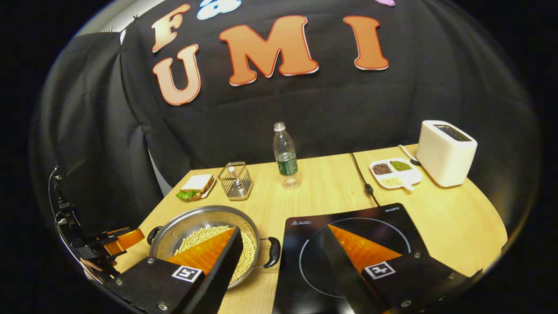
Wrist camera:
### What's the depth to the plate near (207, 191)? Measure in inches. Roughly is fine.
23 in

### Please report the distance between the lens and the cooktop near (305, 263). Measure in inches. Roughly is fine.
10 in

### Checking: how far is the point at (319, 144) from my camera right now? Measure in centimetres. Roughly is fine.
74 cm

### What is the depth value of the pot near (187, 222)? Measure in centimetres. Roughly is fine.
35 cm

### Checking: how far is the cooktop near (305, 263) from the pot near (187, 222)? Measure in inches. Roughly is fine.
11 in

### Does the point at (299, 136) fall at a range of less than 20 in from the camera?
no

